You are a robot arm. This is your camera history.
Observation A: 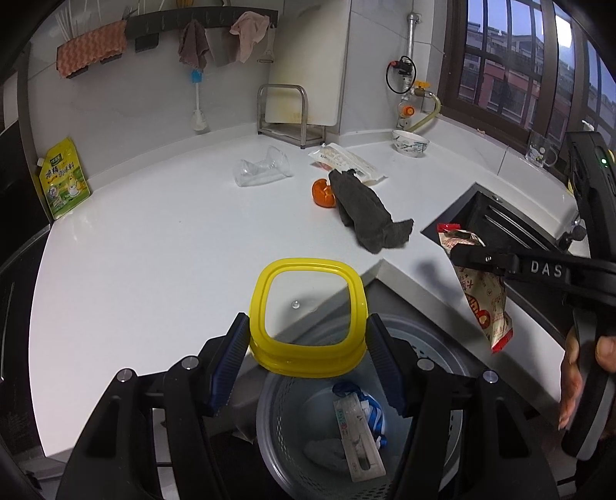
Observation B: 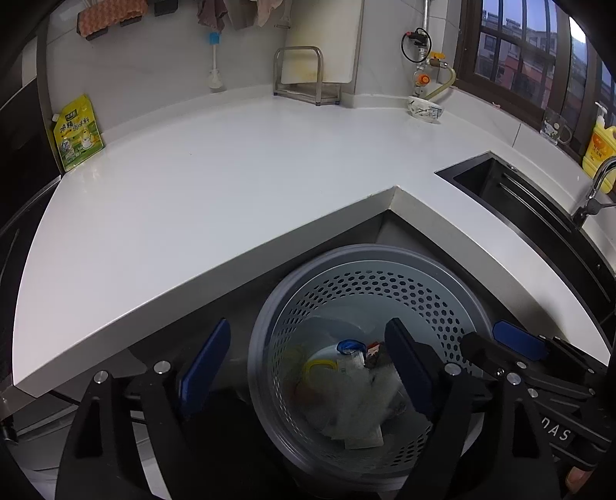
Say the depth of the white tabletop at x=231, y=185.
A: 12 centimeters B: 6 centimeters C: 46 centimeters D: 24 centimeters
D
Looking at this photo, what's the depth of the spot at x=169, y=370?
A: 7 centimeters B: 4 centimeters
A
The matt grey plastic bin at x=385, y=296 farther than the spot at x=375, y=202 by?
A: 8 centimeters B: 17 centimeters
A
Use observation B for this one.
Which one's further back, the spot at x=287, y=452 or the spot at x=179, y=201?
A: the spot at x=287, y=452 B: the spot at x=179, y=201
B
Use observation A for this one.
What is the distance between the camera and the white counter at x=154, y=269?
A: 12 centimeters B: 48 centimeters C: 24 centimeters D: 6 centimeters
C
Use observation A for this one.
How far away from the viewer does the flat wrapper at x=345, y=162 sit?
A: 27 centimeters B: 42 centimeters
B
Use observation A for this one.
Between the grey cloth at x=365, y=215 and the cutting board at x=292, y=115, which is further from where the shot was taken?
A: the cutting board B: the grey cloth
A
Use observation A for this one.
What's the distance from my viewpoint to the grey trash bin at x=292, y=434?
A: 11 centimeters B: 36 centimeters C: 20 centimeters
B
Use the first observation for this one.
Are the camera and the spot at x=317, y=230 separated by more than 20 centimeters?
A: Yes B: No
A
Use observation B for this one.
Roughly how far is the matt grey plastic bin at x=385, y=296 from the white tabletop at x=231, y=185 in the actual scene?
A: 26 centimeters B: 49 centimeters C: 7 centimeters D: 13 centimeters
A
